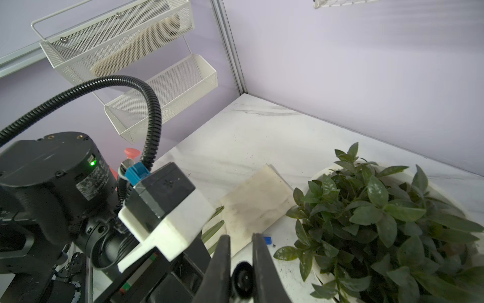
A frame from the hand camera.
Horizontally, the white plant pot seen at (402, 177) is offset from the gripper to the right.
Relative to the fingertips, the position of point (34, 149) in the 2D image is higher.
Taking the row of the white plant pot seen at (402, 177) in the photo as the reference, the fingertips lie below it.
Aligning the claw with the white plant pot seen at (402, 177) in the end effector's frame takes 18 cm right and 2 cm down.
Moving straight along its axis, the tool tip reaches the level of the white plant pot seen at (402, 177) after 8 cm.
